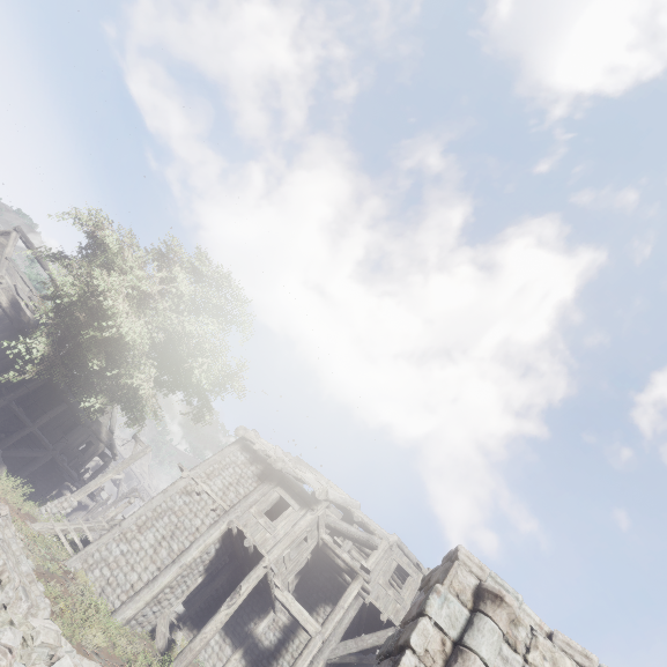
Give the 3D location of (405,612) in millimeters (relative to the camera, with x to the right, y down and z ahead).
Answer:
(3155, 12380, 16228)

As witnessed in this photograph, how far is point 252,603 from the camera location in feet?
52.9

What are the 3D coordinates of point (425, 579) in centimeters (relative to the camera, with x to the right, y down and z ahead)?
(224, 601, 892)

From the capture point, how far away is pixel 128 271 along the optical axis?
16.0 metres

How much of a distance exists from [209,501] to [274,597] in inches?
184

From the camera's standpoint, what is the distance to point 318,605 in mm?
16217

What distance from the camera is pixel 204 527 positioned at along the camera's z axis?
13960mm

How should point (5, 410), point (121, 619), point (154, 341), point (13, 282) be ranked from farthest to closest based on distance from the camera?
point (5, 410), point (13, 282), point (154, 341), point (121, 619)

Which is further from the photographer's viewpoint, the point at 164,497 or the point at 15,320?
the point at 15,320

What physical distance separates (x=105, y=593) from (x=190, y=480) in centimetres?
440

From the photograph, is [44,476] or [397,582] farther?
[44,476]

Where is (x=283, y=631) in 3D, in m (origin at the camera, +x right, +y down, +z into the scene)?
(-2.11, 12.58, 15.39)

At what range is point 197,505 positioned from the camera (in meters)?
14.6

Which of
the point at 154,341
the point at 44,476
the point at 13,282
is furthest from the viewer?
the point at 44,476

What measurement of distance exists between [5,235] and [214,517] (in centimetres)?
2163

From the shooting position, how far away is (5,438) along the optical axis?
1988 centimetres

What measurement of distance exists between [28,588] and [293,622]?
36.4ft

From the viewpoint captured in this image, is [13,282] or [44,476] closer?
[13,282]

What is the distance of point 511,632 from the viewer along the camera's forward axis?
6.66 m

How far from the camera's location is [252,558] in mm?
14207

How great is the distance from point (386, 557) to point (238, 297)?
14.7 metres

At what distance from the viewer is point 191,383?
18.5 metres

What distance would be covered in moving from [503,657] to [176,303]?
58.1 feet
